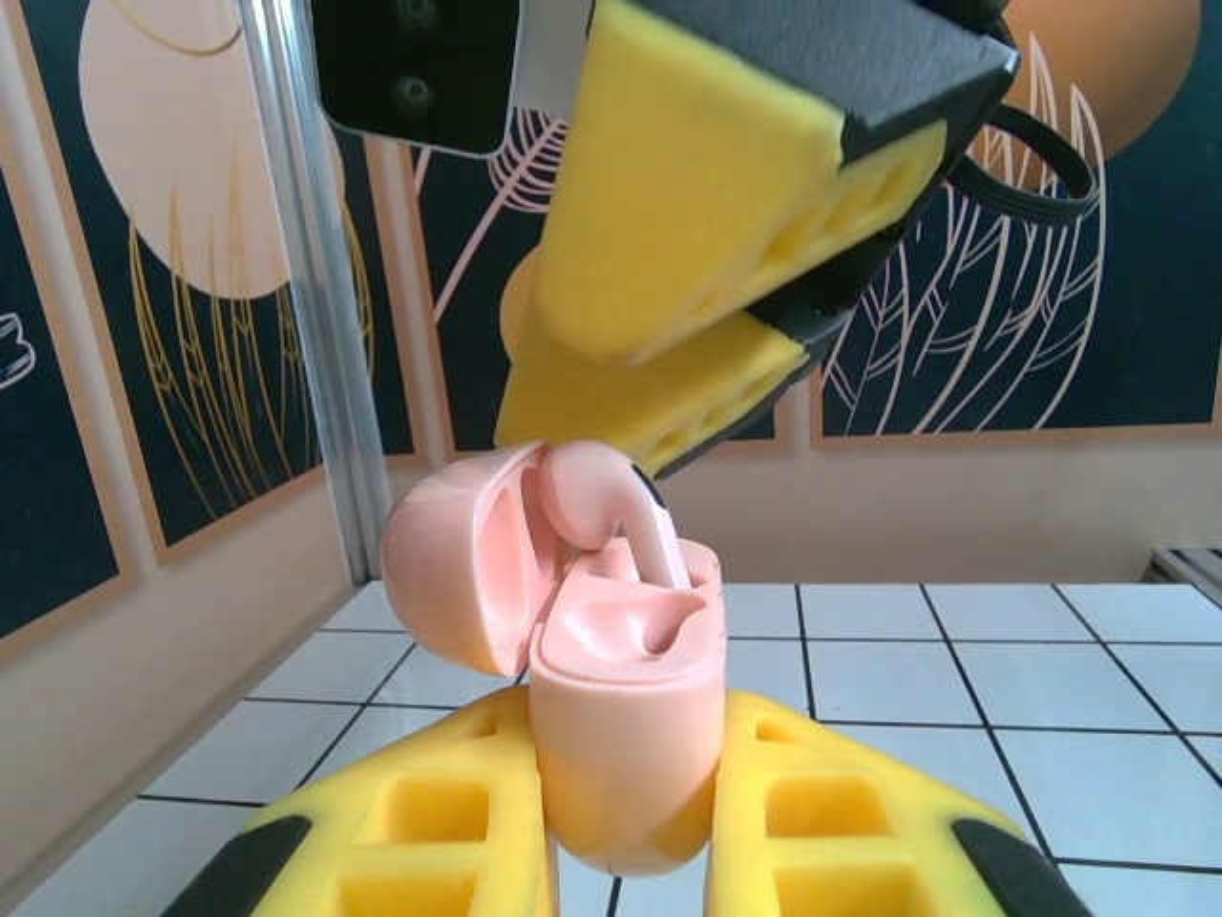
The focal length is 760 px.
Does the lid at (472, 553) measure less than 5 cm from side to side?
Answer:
Yes
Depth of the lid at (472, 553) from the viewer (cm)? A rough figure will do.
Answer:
~8 cm
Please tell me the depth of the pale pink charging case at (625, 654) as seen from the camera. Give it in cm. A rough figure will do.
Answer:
~8 cm
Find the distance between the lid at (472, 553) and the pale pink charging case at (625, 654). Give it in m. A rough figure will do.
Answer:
~0.02 m
